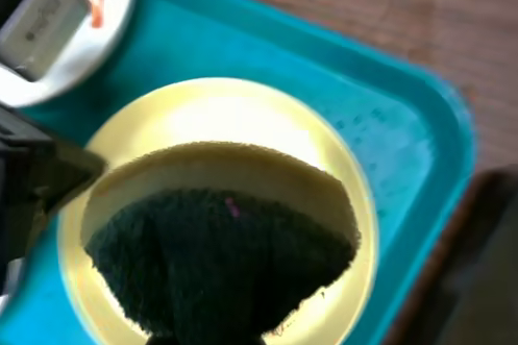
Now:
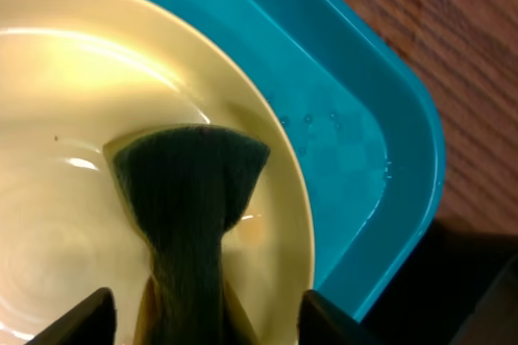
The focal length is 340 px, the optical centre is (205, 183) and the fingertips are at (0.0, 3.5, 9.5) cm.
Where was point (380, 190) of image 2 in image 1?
[427, 155]
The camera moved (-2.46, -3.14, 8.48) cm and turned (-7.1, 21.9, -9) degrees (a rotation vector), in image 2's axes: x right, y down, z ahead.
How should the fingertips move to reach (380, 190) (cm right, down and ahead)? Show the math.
In image 1: (427, 155)
Lens distortion: small
Without the rotation = (427, 155) rotated by (7.1, -21.9, 9) degrees = (279, 140)
Shift in x = 279 − 380 = -101 px
Pixels from centre = 279 − 205 = 74 px
Depth = (focal length × move right − pixels from centre × move ahead) / shift = (340 × (-2.46) − 74 × 8.48) / (-101) = (-836.4 − 627.52) / (-101) = -1463.92 / (-101) = 14.5 cm
Right of the camera = (x − centre x) × depth / focal length = (380 − 205) × 14.5 / 340 = 7.5 cm
Down from the camera = (y − centre y) × depth / focal length = (190 − 183) × 14.5 / 340 = 0.3 cm
Offset = (right, down, depth) − fingertips = (7.5, 0.3, 14.5) − (0.0, 3.5, 9.5) = (7.5, -3.2, 5.0) cm
Would the fingertips close on that exact spot? no
